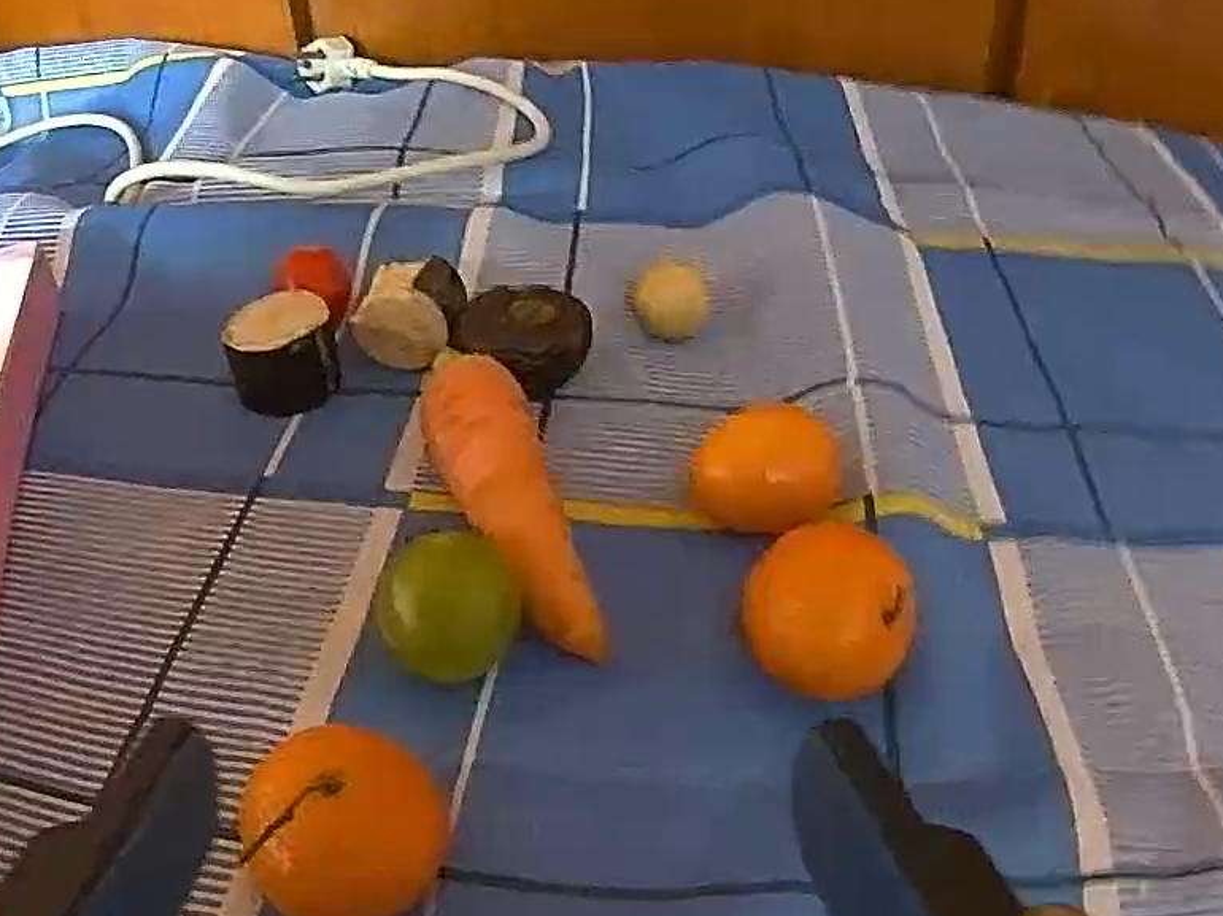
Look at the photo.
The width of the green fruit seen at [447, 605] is 3 cm.
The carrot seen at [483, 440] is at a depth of 25 cm.
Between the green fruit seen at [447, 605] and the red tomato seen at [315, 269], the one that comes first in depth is the green fruit.
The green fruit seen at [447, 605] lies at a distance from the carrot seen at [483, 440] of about 5 cm.
